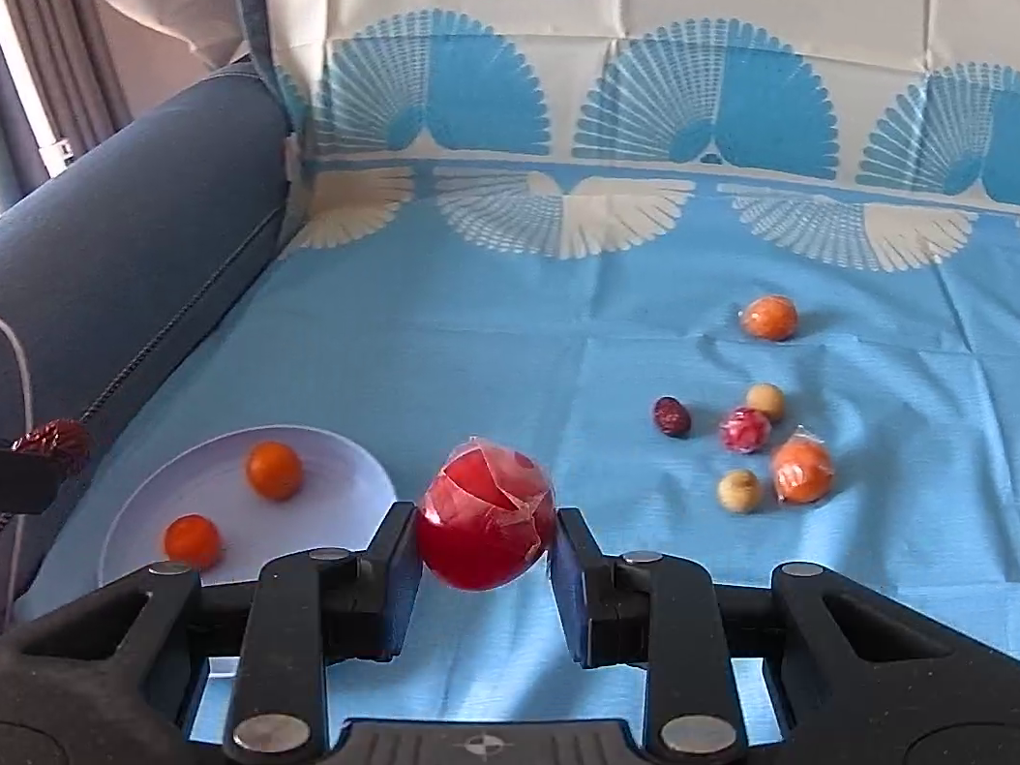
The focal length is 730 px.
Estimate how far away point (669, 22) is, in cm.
65.4
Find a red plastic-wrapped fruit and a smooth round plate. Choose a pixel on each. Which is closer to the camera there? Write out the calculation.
Red plastic-wrapped fruit: at (485, 515), depth ≈ 12.7 cm
Smooth round plate: at (345, 498), depth ≈ 46.1 cm
Compare the depths: 12.7 < 46.1
Closer: red plastic-wrapped fruit
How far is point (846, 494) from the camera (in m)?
0.408
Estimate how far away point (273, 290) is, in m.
0.681
